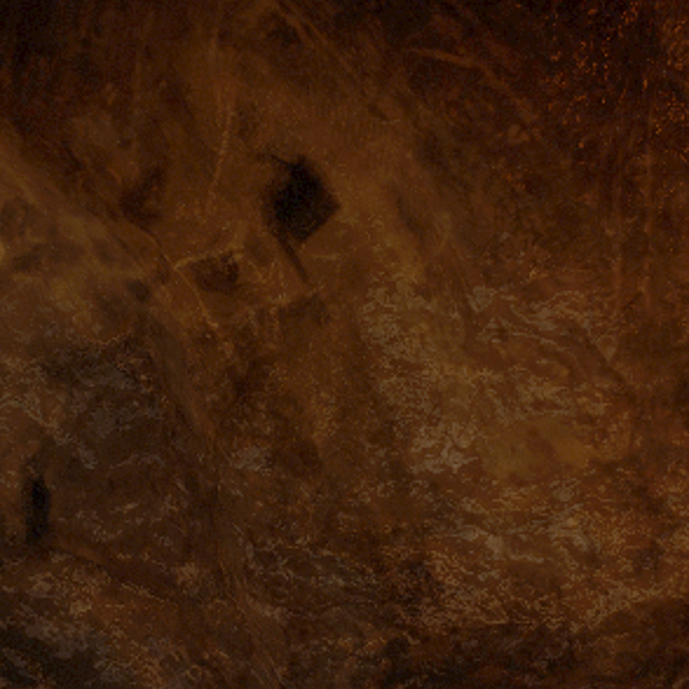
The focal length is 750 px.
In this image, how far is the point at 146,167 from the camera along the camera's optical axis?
216cm

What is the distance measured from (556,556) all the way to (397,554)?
1.64 ft

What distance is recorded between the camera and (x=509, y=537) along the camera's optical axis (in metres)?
2.37

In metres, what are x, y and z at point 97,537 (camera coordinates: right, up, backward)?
(-1.01, -0.78, -2.92)

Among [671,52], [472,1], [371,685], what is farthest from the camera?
[371,685]

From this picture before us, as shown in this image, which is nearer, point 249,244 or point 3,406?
point 249,244

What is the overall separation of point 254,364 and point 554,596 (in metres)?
1.16

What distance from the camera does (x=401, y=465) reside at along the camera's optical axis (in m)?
2.50

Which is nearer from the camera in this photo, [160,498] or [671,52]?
[671,52]

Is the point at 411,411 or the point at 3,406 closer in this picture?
the point at 411,411

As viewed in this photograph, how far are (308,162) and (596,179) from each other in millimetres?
853

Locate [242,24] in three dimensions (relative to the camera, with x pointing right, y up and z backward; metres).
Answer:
(-0.31, 0.93, -2.20)

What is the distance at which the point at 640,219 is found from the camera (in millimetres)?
2281

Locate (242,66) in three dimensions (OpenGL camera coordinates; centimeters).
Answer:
(-31, 83, -226)

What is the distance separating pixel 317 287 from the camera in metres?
2.50

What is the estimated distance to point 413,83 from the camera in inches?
81.9

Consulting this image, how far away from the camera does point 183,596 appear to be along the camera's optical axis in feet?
9.18

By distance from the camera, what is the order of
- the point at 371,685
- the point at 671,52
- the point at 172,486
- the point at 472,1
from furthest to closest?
the point at 172,486, the point at 371,685, the point at 671,52, the point at 472,1

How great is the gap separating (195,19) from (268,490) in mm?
1434

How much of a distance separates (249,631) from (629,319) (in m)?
1.63

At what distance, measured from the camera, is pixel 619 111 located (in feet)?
7.17

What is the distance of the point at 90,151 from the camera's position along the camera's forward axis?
2108mm

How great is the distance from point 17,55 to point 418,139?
111 cm
